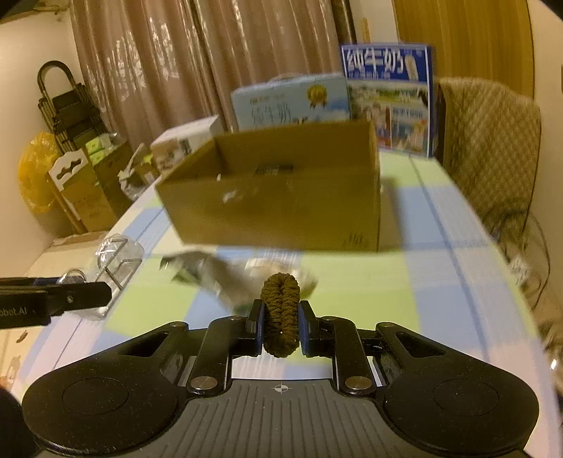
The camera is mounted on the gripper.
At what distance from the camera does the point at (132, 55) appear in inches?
46.1in
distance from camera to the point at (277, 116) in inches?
22.3in
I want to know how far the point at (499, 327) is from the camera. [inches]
8.4in
